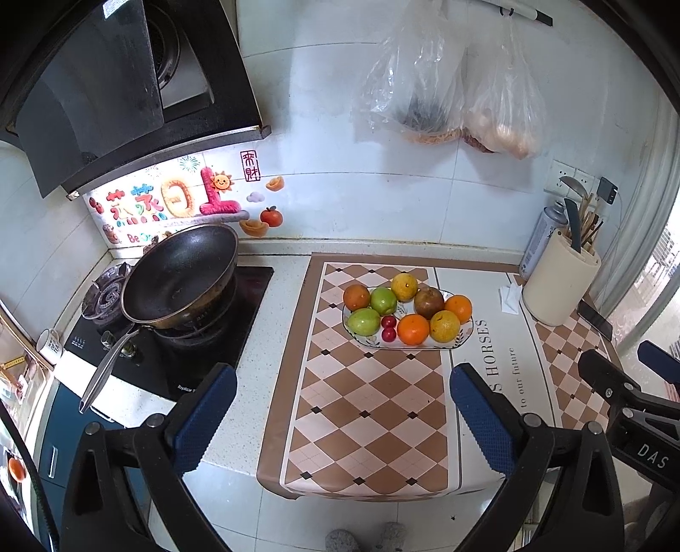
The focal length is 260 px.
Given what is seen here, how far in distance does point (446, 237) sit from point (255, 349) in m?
0.54

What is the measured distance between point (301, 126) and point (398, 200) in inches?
11.02

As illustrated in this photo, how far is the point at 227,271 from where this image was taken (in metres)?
0.45

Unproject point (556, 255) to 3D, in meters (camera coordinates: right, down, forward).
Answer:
(0.469, -0.072, 0.423)

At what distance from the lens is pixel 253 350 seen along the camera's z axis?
0.50 meters

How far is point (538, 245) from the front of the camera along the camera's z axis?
1.751 ft

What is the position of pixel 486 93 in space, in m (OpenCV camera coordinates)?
(0.257, -0.348, 0.313)

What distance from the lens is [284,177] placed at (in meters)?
0.56

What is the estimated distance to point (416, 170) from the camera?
0.52 m

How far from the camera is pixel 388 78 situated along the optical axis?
29.1 cm

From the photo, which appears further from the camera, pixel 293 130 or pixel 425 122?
pixel 293 130

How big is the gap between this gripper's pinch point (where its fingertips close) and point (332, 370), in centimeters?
35.8

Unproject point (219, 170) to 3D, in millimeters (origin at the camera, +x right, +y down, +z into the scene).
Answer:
(-304, -291, 548)

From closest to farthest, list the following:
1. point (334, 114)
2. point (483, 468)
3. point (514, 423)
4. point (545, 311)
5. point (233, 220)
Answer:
point (514, 423)
point (483, 468)
point (334, 114)
point (545, 311)
point (233, 220)

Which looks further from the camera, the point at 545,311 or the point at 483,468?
the point at 545,311

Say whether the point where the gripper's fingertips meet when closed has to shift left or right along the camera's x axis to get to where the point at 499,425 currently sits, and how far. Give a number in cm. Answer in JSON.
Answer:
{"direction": "right", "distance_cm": 5.4}

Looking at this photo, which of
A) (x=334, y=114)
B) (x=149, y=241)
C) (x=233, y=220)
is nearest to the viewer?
(x=334, y=114)

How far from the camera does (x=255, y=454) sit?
0.35 m

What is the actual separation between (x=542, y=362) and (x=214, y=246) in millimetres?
804

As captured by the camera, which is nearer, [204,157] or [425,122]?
[425,122]

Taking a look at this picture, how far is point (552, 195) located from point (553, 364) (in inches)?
16.88

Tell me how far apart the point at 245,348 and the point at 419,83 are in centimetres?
58.1

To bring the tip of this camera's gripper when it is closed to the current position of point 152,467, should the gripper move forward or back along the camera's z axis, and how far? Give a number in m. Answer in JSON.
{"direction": "back", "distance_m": 0.085}

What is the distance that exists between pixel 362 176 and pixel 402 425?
511mm

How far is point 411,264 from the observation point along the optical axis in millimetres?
669

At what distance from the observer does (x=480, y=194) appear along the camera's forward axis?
0.54 meters

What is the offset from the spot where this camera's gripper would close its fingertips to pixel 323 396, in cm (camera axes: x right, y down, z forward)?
(-3.3, 15.7, 30.1)
